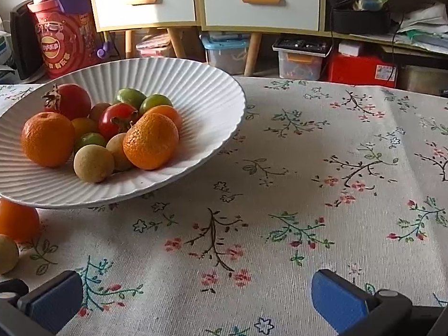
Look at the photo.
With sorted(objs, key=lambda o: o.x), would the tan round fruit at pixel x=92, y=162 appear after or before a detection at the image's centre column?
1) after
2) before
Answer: 2
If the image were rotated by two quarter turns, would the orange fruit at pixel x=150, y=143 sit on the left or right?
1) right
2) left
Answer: 1
